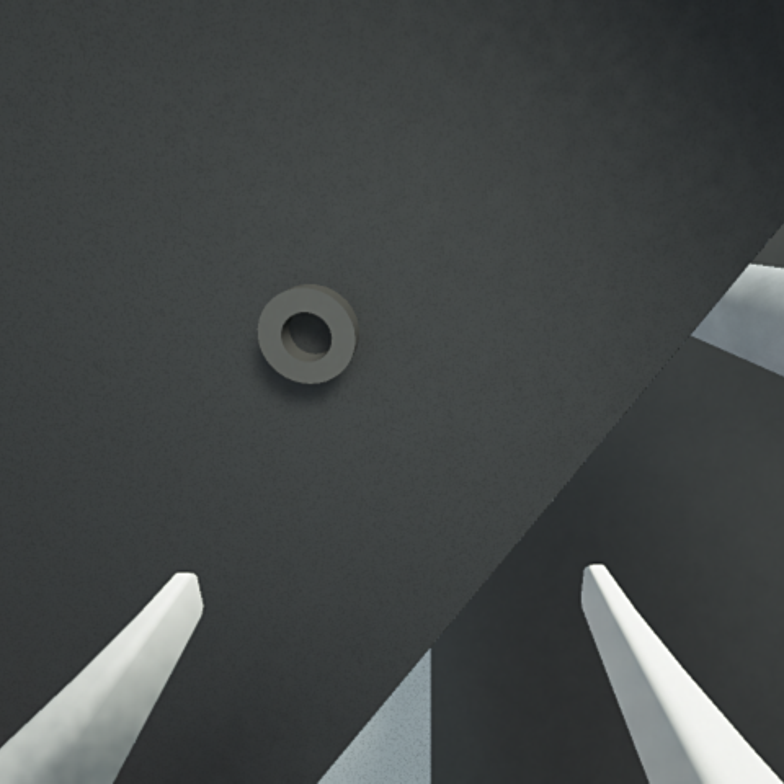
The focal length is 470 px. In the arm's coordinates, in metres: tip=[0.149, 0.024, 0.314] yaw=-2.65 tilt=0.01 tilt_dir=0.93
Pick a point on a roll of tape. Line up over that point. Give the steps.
Roll of tape: pixel (288, 350)
Where the gripper would land: (416, 351)
Gap right in the picture ≈ -0.080 m
Gap up in the picture ≈ 0.007 m
Picture right, in the arm's axes = (cos(yaw), sin(yaw)) = (cos(-2.65), sin(-2.65)) = (-0.882, -0.472)
Picture up, in the arm's axes = (-sin(yaw), cos(yaw)) = (0.472, -0.882)
Move = gap right × picture right + gap up × picture up = -0.080 × (-0.882, -0.472) + 0.007 × (0.472, -0.882) = (0.074, 0.032) m
Goal = tip + move = (0.149, 0.024) + (0.074, 0.032) = (0.223, 0.056) m
Distance to move = √(0.074² + 0.032²) = 0.081 m
Lined up before the move (within 0.02 m)? 0.081 ≥ 0.02, so no
